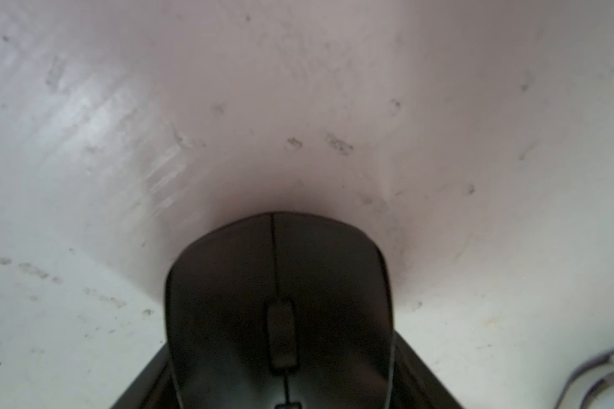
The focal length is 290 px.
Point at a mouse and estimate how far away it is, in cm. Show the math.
Location: (316, 382)
Opposite edges: (165, 327), (393, 327)
Span in pixels = 393 - 165 = 228 px
True span ≈ 5.9 cm
Depth = focal length · true span / span in pixels = 290 · 5.9 / 228 = 7.5 cm
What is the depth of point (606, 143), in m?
0.08
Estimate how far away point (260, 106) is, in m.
0.07
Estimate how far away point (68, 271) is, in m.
0.08
